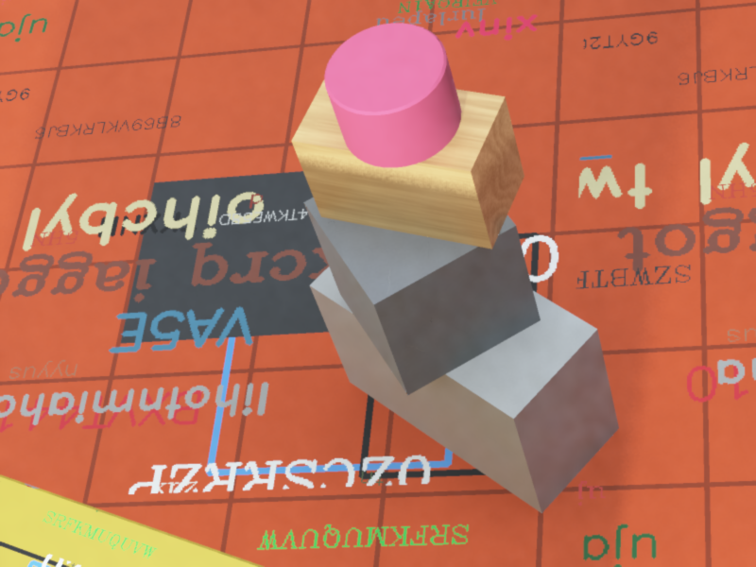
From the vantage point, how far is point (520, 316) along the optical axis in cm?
52.8

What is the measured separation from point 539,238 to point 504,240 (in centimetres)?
12.2

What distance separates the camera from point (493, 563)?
0.551 meters

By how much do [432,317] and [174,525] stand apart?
12.9cm

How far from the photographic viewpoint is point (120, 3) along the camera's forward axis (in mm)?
742

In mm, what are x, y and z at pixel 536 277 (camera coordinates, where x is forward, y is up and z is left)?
(612, 2, -53)

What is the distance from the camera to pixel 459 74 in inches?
26.62

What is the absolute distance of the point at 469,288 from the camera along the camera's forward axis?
1.667ft

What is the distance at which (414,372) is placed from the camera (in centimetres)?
52.2

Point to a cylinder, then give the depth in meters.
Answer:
[393, 94], 0.462 meters

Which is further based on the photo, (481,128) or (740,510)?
(740,510)

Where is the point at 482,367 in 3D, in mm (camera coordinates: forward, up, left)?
(529, -24, -30)

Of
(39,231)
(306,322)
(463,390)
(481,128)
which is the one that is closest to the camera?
(481,128)

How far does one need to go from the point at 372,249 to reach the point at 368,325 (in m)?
0.033

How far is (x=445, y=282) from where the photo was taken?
0.501 metres

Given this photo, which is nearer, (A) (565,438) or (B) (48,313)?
(A) (565,438)

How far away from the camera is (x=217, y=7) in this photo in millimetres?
728

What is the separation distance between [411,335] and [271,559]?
10.1 centimetres
